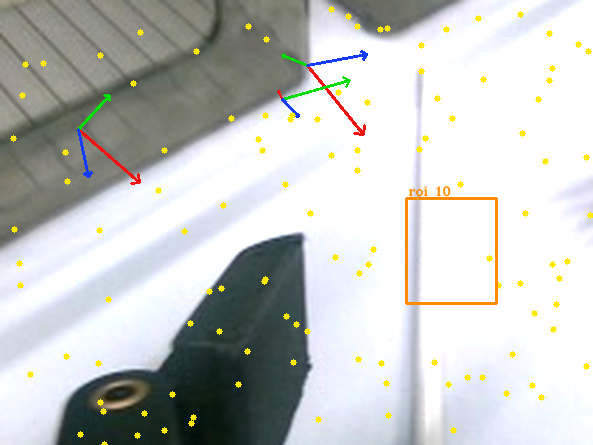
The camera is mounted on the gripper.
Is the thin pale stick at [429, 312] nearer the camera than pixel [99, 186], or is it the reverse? thin pale stick at [429, 312]
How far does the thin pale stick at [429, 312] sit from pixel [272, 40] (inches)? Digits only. 3.6
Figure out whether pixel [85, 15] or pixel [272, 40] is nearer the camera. pixel [272, 40]
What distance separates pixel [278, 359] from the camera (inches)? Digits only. 3.4
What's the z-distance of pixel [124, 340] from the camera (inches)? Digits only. 6.2
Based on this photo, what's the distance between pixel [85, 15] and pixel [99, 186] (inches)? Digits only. 3.0
